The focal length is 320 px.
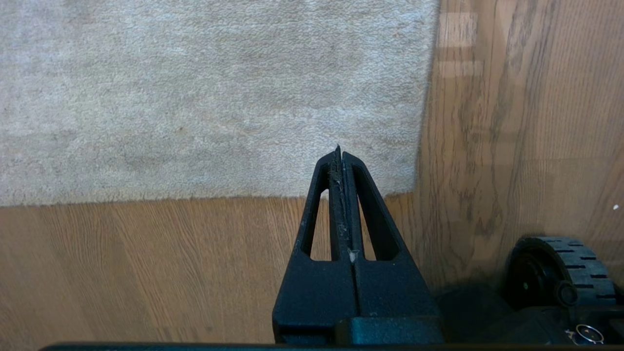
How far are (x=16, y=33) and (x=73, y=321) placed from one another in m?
0.554

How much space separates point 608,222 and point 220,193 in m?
0.622

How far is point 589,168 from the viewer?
463mm

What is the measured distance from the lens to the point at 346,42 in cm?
39.6

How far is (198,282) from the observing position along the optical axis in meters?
0.578

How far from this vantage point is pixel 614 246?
1.688 feet

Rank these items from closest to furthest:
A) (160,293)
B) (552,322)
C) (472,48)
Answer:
1. (552,322)
2. (472,48)
3. (160,293)

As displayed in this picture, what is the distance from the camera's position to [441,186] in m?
0.484

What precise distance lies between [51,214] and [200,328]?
1.125 feet

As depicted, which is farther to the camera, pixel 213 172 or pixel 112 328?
pixel 112 328

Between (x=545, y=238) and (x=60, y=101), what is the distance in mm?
731

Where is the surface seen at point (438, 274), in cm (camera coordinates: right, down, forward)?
(22.5, 16.3, 55.4)

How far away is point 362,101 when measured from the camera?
41.9 cm

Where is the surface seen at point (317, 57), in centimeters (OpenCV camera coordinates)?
(0.7, -16.1, 40.5)

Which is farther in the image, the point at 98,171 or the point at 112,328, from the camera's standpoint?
the point at 112,328

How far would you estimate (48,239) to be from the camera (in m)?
0.568

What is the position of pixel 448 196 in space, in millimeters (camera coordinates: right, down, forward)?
(216, 22, 491)

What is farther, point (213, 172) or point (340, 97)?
point (213, 172)

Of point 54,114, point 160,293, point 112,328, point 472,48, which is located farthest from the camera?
point 112,328

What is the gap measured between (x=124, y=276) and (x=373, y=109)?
54.2cm

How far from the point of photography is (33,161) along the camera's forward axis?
49.1 cm

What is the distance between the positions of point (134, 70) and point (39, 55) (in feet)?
0.422

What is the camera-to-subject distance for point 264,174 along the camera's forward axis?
1.541ft
